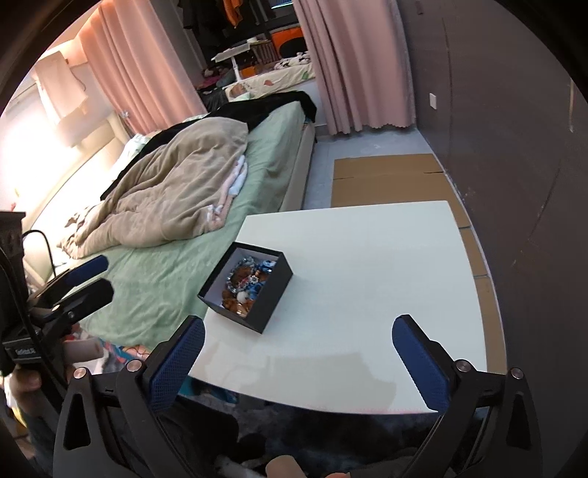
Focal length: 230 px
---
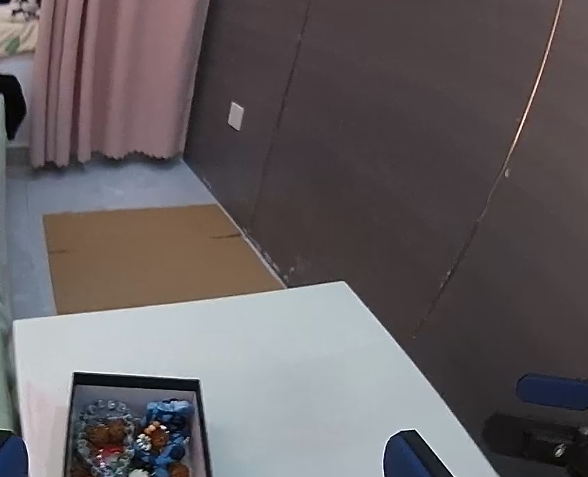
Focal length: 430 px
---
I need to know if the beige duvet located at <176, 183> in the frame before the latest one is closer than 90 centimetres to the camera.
yes
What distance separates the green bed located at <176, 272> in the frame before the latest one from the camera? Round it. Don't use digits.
forty-eight centimetres
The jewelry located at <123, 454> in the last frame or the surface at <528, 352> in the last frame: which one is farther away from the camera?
the surface at <528, 352> in the last frame
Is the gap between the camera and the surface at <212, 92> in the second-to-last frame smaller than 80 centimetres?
no
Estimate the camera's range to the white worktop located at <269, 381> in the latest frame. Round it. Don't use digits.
forty-three centimetres
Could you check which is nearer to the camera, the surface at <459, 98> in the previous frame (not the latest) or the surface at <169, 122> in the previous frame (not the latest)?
the surface at <459, 98> in the previous frame (not the latest)
